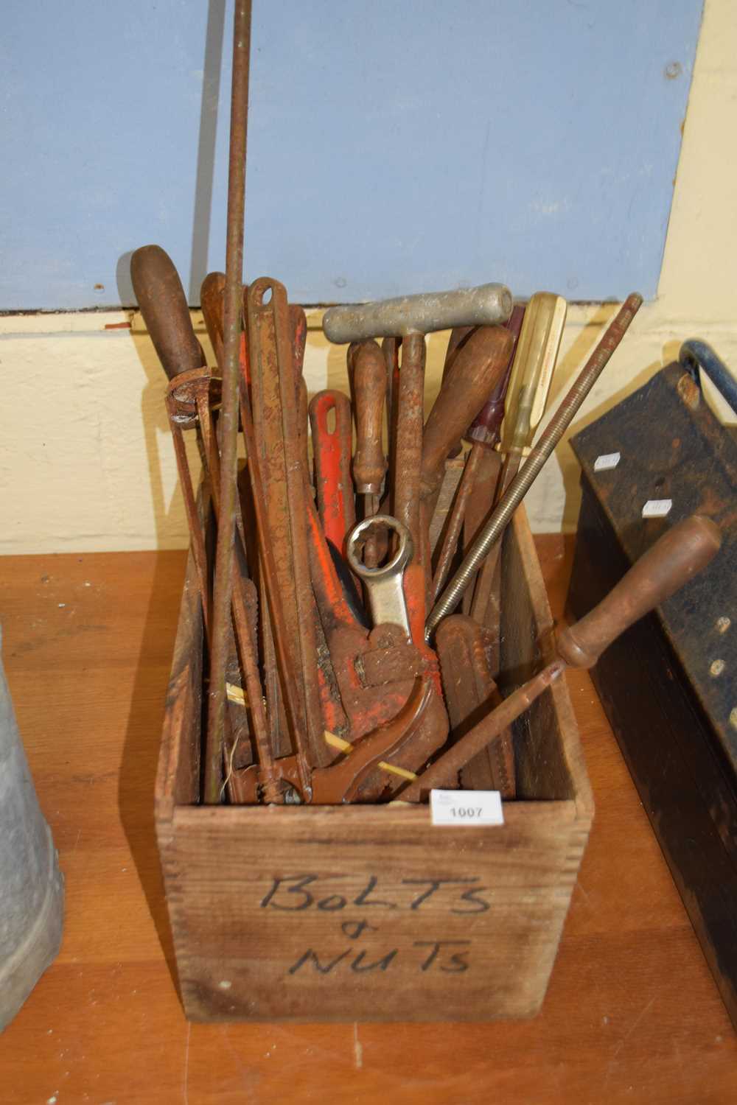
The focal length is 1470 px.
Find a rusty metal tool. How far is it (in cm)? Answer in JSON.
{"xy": [197, 413], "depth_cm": 98.8}
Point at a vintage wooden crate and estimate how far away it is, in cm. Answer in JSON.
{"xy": [372, 868], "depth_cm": 85.5}
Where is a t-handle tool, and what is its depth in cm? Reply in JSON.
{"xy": [412, 384], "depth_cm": 100.9}
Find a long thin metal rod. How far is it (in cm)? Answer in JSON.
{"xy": [535, 462], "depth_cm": 103.9}
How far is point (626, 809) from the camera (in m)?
1.106
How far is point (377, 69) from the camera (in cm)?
112.6
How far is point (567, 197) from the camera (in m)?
1.197
